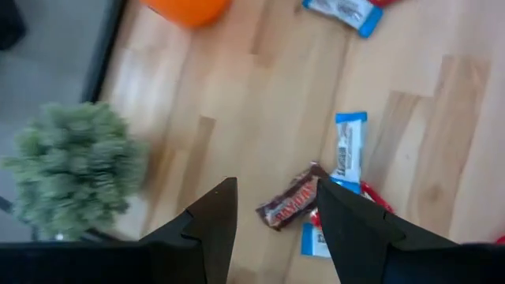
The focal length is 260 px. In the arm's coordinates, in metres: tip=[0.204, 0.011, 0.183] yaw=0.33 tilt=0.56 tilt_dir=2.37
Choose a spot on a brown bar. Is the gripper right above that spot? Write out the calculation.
Brown bar: at (289, 207)
Where the gripper would land: (308, 184)
Error right in the image ≈ -0.021 m
Error up in the image ≈ -0.024 m
Image right, in the arm's axes = (cos(yaw), sin(yaw)) = (cos(0.33), sin(0.33)) = (0.946, 0.324)
Image up, in the arm's axes = (-sin(yaw), cos(yaw)) = (-0.324, 0.946)
Move = error right · image right + error up · image up = -0.021 · (0.946, 0.324) + (-0.024) · (-0.324, 0.946) = (-0.012, -0.030) m
Target = tip + move = (0.204, 0.011) + (-0.012, -0.030) = (0.192, -0.019) m
Length of the move = √((-0.012)² + (-0.030)²) = 0.032 m
Lined up (within 0.02 m)? 0.032 ≥ 0.02, so no
